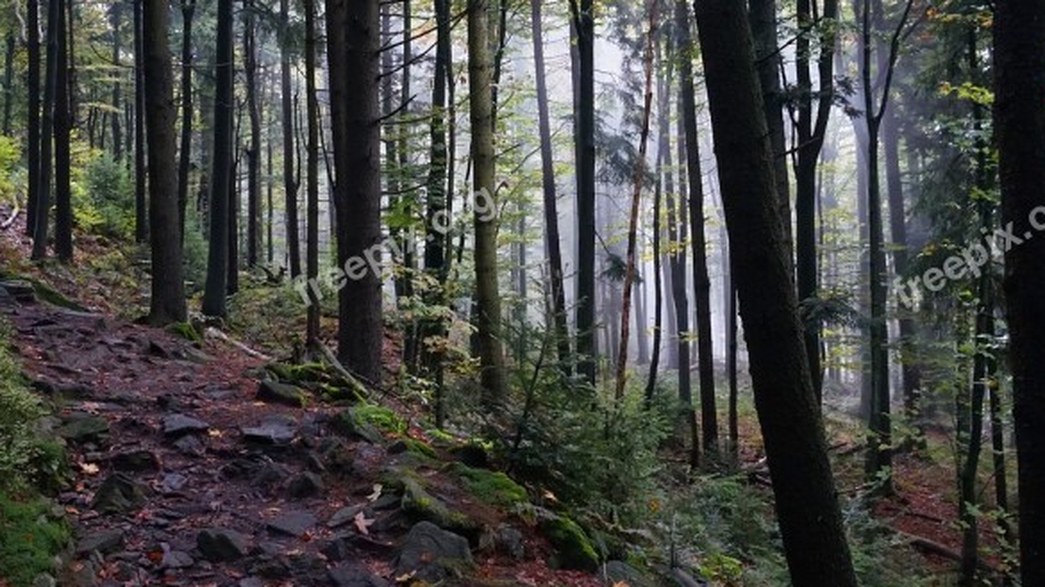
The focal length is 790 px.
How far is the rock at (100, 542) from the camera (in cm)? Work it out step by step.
Edge pixels: (76, 544), (124, 540)
Physical span ≈ 30.4 cm
Apparent span = √((124 - 76)² + (544 - 540)²) = 48 px
Depth = focal length × physical span / apparent span = 790 × 30.4 / 48 = 500.3 cm
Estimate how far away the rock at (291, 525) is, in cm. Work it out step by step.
Edge pixels: (267, 520), (314, 526)
Physical span ≈ 33.9 cm
Apparent span = √((314 - 267)² + (526 - 520)²) = 47 px
Depth = focal length × physical span / apparent span = 790 × 33.9 / 47 = 569.8 cm
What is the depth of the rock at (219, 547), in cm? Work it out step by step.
Edge pixels: (195, 545), (250, 545)
Physical span ≈ 35.4 cm
Apparent span = 250 - 195 = 55 px
Depth = focal length × physical span / apparent span = 790 × 35.4 / 55 = 508.5 cm
